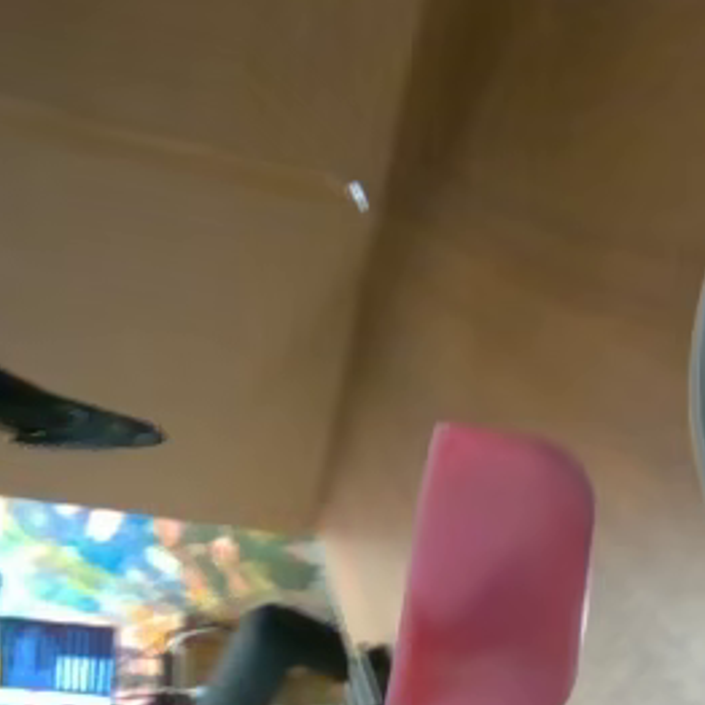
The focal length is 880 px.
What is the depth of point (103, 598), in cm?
272.4
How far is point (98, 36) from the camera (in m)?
0.819
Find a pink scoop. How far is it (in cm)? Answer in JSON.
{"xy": [493, 617], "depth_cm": 10.3}
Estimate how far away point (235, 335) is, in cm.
95.6
